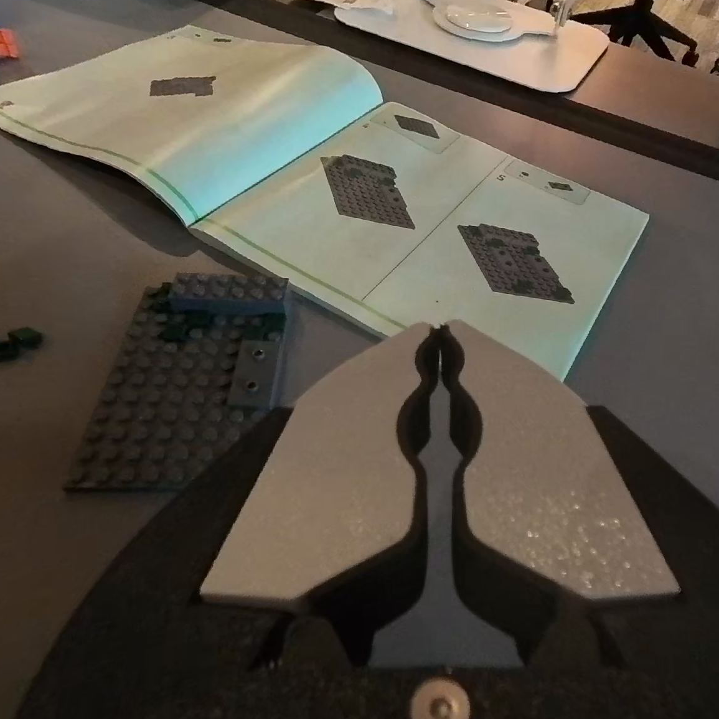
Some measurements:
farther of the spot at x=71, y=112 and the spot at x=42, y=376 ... spot at x=71, y=112
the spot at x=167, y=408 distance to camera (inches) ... 8.3
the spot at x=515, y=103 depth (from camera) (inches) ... 14.6
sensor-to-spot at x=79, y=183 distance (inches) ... 11.8
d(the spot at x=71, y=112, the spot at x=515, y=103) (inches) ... 11.7
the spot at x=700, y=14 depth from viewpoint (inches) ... 96.9
